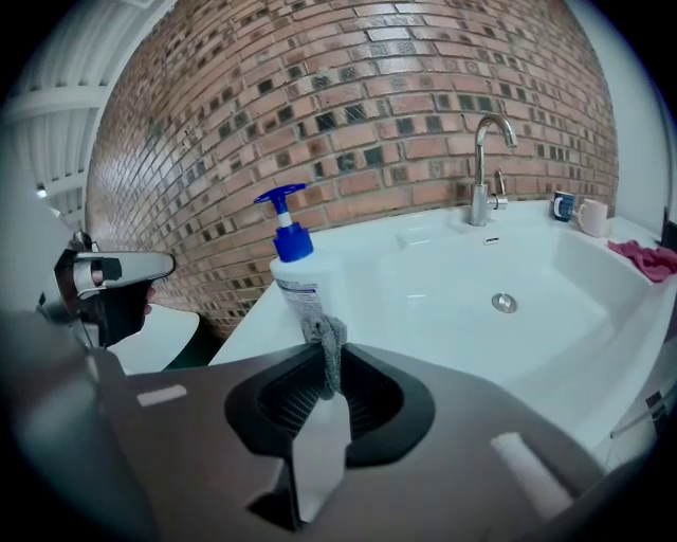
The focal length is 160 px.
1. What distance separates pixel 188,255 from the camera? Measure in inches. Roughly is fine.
Roughly 24 inches.
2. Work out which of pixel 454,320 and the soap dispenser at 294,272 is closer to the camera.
The soap dispenser at 294,272.
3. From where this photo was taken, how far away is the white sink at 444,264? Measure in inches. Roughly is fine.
Roughly 11 inches.
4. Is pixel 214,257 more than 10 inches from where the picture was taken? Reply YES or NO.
YES.
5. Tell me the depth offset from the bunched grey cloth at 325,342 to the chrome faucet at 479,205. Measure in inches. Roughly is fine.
Roughly 8 inches.
